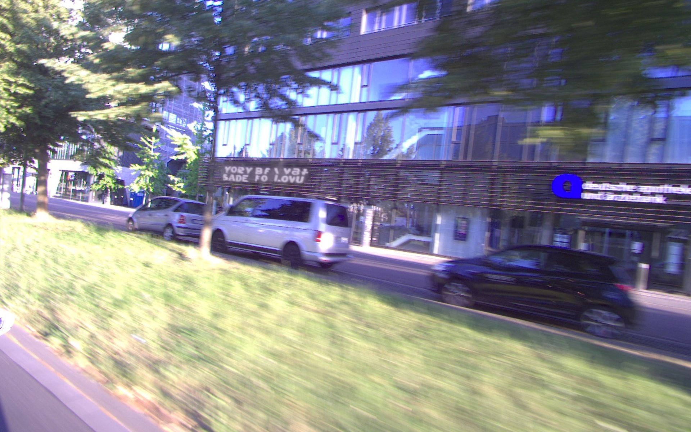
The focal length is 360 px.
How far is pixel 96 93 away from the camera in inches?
279

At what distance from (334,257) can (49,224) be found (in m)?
10.9

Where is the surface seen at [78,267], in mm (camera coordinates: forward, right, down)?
(6085, -4604, 685)

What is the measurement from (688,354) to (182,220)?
1351cm

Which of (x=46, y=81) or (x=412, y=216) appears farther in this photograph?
(x=412, y=216)

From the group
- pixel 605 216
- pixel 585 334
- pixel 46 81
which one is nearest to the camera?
pixel 585 334

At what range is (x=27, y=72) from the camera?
11.0 metres

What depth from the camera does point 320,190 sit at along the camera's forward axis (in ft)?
76.5

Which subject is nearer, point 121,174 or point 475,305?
point 475,305

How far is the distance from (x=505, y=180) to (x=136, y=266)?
1615cm

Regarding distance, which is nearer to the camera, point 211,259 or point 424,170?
point 211,259

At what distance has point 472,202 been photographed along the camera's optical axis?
17849mm

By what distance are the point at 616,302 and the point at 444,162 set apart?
13.7 meters

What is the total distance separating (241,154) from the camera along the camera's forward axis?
97.8 ft

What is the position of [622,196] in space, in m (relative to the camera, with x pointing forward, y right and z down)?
(14.55, 11.27, -1.15)

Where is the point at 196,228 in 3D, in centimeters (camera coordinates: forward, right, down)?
(1304, -552, 11)

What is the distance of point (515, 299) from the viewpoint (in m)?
6.71

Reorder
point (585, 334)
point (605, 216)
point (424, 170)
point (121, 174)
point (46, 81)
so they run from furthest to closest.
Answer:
point (121, 174) > point (424, 170) > point (605, 216) > point (46, 81) > point (585, 334)

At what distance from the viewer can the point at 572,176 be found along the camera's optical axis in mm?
15497

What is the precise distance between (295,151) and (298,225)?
19136mm

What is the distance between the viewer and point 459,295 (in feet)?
23.8

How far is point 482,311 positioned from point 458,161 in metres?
15.2

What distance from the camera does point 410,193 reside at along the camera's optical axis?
20.5 m
